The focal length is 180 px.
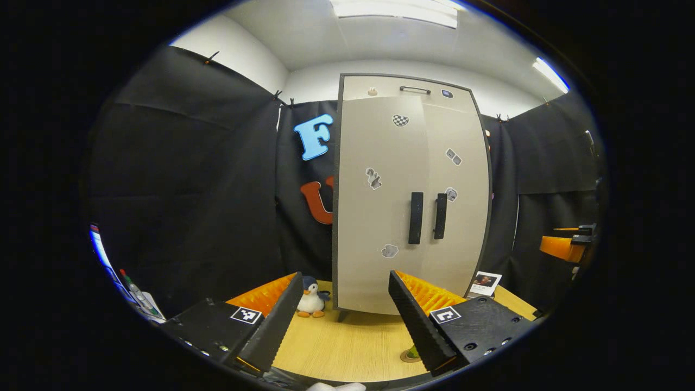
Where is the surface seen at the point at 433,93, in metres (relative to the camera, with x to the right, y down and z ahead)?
(0.278, -0.402, 0.441)

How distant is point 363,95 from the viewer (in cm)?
46.5

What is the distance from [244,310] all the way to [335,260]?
44.8 cm

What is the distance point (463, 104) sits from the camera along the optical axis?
1.409 ft

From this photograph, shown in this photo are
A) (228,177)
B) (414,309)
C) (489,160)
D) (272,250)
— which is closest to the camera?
(414,309)

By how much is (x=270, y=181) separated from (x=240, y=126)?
0.435 metres

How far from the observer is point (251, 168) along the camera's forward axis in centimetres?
84.4

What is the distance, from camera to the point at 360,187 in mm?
469

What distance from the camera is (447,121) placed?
43.5 centimetres

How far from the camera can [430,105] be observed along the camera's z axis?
0.444 meters

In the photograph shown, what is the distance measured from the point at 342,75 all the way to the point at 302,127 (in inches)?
26.53

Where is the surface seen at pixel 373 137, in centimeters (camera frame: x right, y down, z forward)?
(6.1, -18.8, 44.6)

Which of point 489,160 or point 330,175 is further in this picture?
point 330,175

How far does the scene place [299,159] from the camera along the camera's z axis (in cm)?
110.1

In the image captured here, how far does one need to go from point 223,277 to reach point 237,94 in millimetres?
1045

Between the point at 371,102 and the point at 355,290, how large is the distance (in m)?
0.644

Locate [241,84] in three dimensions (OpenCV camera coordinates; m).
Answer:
(-0.580, -0.683, 0.592)

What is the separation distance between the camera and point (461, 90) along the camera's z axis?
426mm

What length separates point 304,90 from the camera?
4.721ft

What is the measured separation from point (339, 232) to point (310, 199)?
691 millimetres

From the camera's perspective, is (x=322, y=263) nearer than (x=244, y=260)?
No

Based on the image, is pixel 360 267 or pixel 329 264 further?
pixel 329 264

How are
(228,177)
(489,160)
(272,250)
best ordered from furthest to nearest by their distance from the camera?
(272,250)
(228,177)
(489,160)
